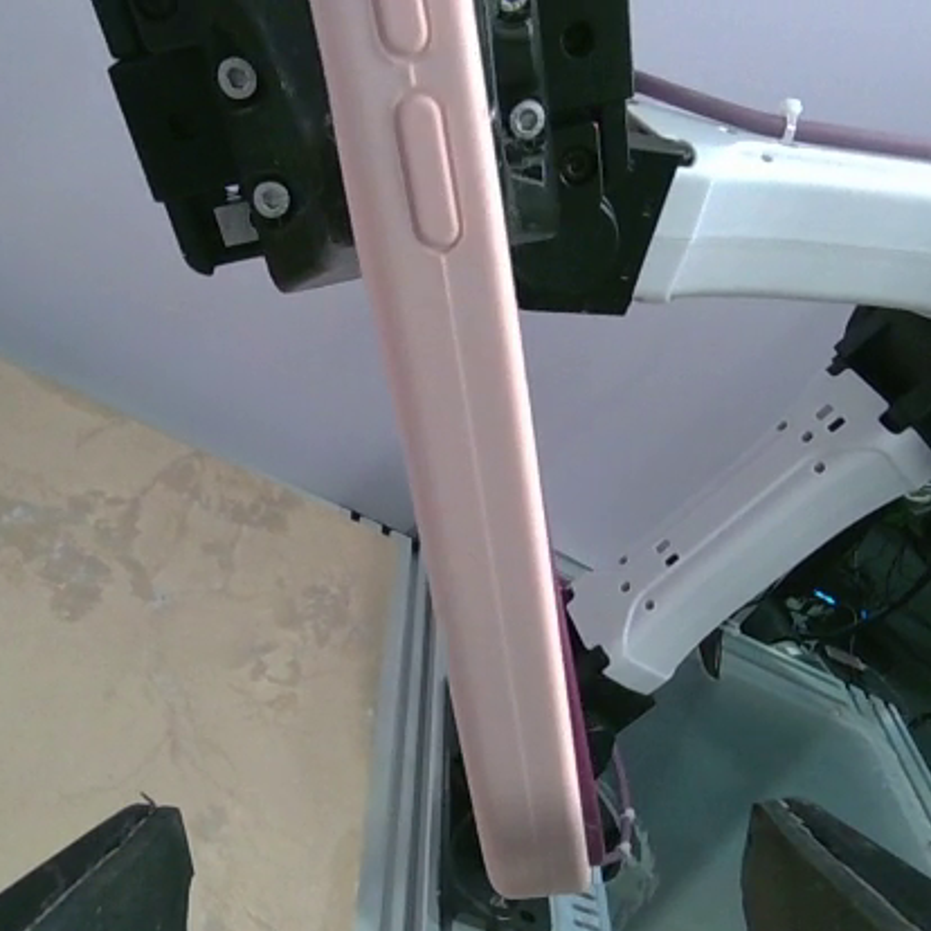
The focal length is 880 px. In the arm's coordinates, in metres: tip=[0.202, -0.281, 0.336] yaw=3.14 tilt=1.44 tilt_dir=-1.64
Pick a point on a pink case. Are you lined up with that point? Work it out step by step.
Pink case: at (401, 55)
Going straight down, the gripper lands at: (464, 851)
Offset right in the image: about -0.039 m
Offset up in the image: about 0.015 m
Image right, in the arm's axes = (cos(yaw), sin(yaw)) = (cos(3.14), sin(3.14)) = (-1.000, 0.002)
Image up, in the arm's axes = (-sin(yaw), cos(yaw)) = (-0.002, -1.000)
Move = offset right * image right + offset up * image up = -0.039 * (-1.000, 0.002) + 0.015 * (-0.002, -1.000) = (0.039, -0.015) m
Target = tip + move = (0.202, -0.281) + (0.039, -0.015) = (0.241, -0.296) m
Length of the move = sqrt(0.039^2 + (-0.015)^2) = 0.042 m
Lined up (within 0.02 m)? 0.042 >= 0.02, so no
